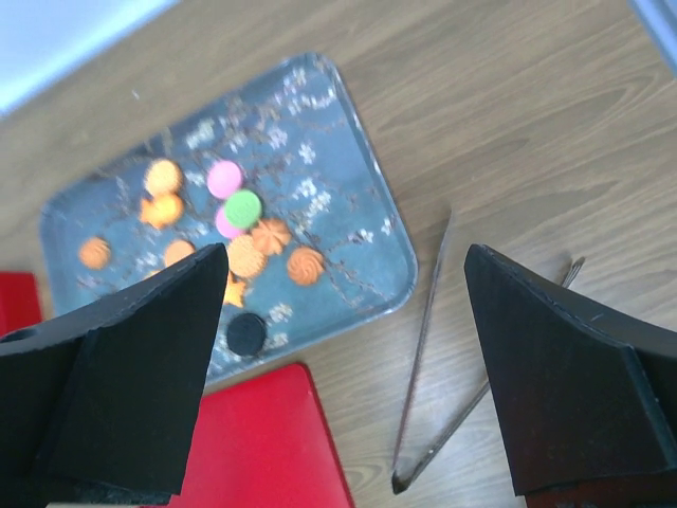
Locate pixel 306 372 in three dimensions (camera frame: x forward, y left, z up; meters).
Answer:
(0.426, 0.038, -0.119)

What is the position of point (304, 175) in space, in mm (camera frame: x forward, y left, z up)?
(460, 44, 90)

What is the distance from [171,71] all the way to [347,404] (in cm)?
47.1

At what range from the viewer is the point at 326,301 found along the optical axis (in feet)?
1.423

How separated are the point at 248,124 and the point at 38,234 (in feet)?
1.120

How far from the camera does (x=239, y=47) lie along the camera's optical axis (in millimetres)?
517

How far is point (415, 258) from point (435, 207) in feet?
0.195

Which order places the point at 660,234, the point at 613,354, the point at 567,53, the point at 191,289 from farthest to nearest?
the point at 567,53 → the point at 660,234 → the point at 191,289 → the point at 613,354

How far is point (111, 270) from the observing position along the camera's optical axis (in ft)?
1.687

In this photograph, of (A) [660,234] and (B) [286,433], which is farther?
(B) [286,433]

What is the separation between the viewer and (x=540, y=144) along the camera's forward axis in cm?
40.5

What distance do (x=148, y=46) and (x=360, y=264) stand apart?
42.7 cm

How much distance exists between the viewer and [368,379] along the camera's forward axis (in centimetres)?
41.4

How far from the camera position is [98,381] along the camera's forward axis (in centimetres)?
7.5

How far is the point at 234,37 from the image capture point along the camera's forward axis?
20.52 inches

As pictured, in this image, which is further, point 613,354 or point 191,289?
point 191,289

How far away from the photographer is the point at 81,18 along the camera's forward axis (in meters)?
0.522

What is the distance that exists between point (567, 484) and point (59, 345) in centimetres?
10.2

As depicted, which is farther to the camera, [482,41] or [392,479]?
[482,41]

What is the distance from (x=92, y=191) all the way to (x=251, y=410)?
1.168 ft

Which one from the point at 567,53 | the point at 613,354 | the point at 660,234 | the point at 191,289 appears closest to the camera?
the point at 613,354

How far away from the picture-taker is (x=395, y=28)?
461 mm

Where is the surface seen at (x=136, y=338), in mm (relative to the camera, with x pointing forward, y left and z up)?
(88, 44, -17)
